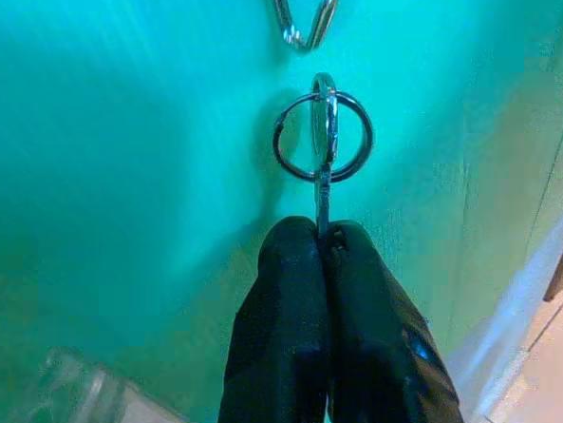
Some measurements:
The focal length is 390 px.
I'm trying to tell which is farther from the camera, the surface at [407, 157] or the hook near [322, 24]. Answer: The surface at [407, 157]
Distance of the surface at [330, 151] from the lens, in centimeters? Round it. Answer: About 9 cm
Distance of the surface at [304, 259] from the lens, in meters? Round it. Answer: About 0.08 m
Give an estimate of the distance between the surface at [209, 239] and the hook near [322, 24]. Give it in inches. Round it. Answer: About 2 in
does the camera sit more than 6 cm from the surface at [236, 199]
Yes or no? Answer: Yes
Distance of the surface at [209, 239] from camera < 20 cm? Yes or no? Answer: Yes
